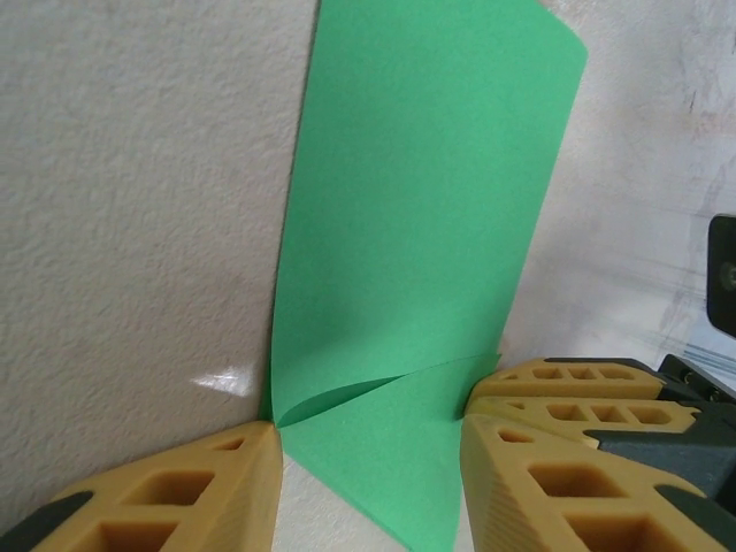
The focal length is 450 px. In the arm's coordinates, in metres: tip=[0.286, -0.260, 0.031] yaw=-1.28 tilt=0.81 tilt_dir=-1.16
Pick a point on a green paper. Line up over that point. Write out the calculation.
Green paper: pixel (403, 424)
Spot straight below the gripper: (321, 405)
Gap right in the image ≈ 0.030 m
Gap up in the image ≈ -0.023 m
Image right, in the arm's axes = (cos(yaw), sin(yaw)) = (cos(-1.28), sin(-1.28)) = (0.287, -0.958)
Image up, in the arm's axes = (-sin(yaw), cos(yaw)) = (0.958, 0.287)
Move = gap right × image right + gap up × image up = 0.030 × (0.287, -0.958) + (-0.023) × (0.958, 0.287) = (-0.013, -0.035) m
Target = tip + move = (0.286, -0.260) + (-0.013, -0.035) = (0.273, -0.295) m
Length of the move = √((-0.013)² + (-0.035)²) = 0.037 m
Lined up before the move (within 0.02 m)? 0.037 ≥ 0.02, so no
